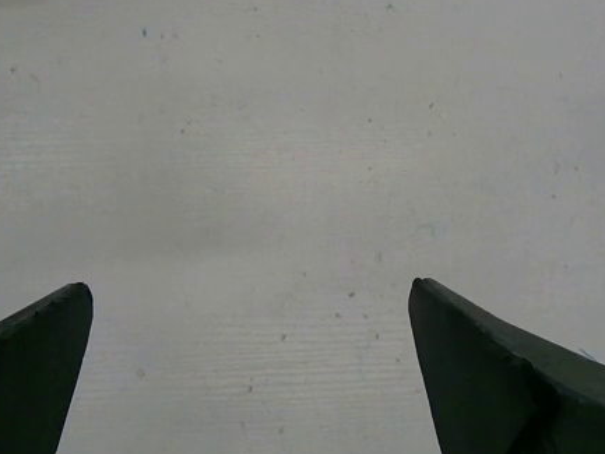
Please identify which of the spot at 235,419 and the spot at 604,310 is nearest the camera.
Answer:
Looks like the spot at 235,419.
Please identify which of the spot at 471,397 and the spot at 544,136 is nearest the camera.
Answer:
Looks like the spot at 471,397.
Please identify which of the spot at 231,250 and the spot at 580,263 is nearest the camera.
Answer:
Looks like the spot at 231,250.
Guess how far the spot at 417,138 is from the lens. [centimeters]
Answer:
I'd estimate 35.6 centimeters.
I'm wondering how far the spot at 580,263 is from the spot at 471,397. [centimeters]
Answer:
Looks like 31.8 centimeters.
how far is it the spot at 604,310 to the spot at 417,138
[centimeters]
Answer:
About 18.0 centimeters apart.
